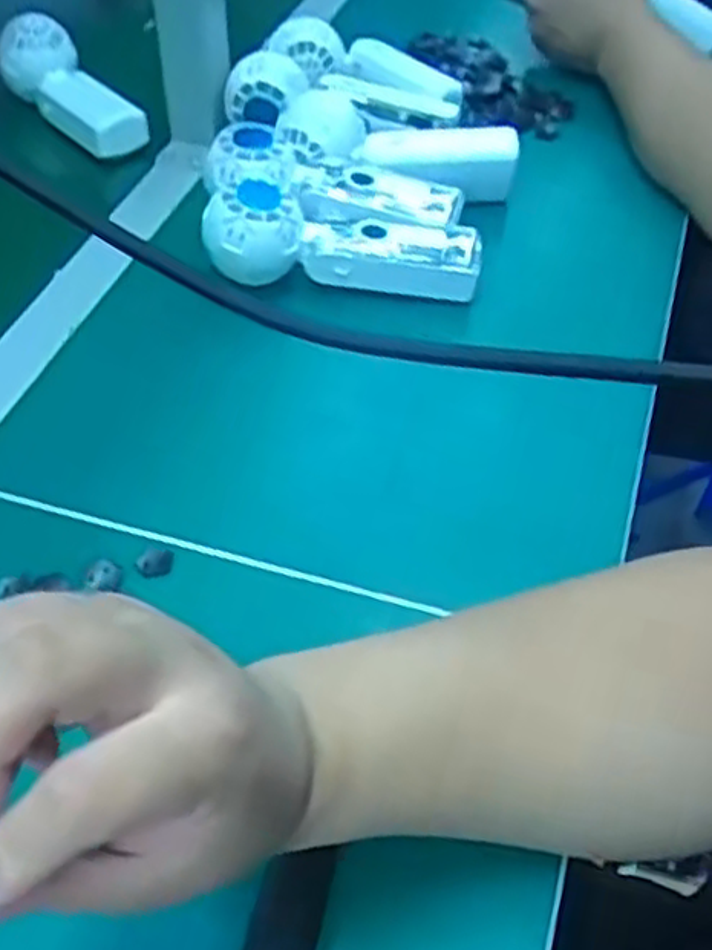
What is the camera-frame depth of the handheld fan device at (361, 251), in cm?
60.4
